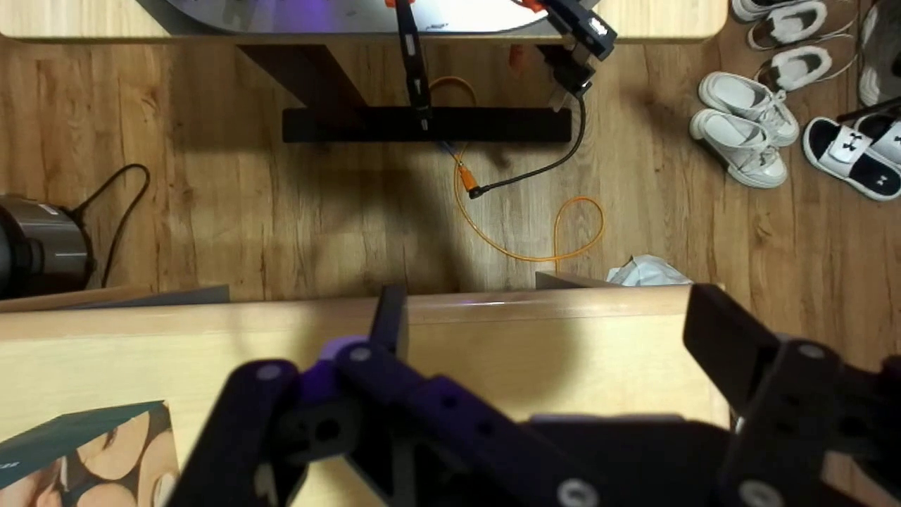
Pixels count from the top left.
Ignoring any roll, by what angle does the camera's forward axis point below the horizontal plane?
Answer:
86 deg.
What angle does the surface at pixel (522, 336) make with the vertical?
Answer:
90 deg.
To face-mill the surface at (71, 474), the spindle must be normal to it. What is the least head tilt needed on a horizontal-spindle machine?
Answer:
1 deg.
